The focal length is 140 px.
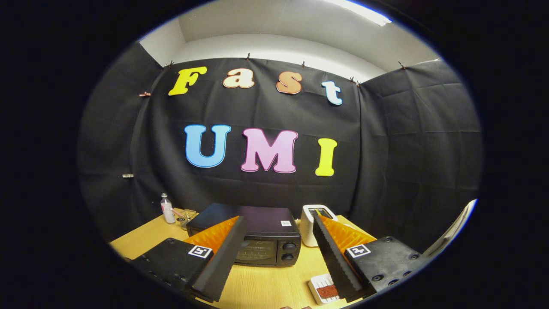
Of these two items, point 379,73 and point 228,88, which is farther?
point 379,73

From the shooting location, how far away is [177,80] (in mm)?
739

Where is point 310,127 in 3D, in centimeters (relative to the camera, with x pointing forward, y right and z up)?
(96.0, 22.6, 26.5)

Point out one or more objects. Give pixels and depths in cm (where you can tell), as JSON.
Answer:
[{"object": "clear bottle", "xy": [167, 208]}, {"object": "black toaster oven", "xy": [261, 240], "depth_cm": 29.3}, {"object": "small wire basket", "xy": [187, 216]}, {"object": "white toaster-like appliance", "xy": [309, 225]}, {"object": "wooden table", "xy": [266, 283]}, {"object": "small white tray", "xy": [319, 285]}]

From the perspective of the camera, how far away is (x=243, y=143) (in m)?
0.863

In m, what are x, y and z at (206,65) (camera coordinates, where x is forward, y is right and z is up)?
(0.793, -0.615, 0.915)

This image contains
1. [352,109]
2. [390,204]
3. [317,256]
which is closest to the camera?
[317,256]

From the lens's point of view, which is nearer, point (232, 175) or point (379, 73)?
point (232, 175)

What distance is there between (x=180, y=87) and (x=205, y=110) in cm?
39.7

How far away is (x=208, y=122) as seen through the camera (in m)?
0.815

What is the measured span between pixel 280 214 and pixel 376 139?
100.0 cm

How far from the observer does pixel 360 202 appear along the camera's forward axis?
969 millimetres

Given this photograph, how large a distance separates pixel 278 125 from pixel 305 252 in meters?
0.840

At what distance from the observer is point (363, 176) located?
0.989 m

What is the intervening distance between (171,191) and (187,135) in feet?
1.463

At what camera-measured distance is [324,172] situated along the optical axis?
959 millimetres

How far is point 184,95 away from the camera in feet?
2.499

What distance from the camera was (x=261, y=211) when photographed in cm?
46.3
